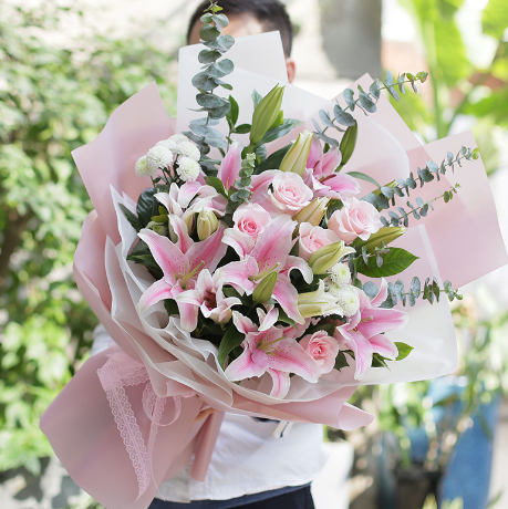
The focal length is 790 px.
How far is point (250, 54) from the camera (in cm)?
138.9
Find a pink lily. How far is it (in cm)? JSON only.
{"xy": [269, 263], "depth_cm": 117.2}
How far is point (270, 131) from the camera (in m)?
1.284
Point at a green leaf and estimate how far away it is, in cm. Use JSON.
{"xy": [389, 263], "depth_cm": 125.8}
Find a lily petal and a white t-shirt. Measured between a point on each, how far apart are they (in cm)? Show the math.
Lily petal: pixel (275, 243), depth ≈ 117.0 cm
White t-shirt: pixel (246, 456), depth ≈ 155.8 cm
Gap across the image ≈ 41.4 cm
Depth gap = 155.8 − 117.0 = 38.8 cm
Straight-line distance = √(gap across the image² + depth gap²) = √(41.4² + 38.8²) = 56.7 cm
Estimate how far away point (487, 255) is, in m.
1.367
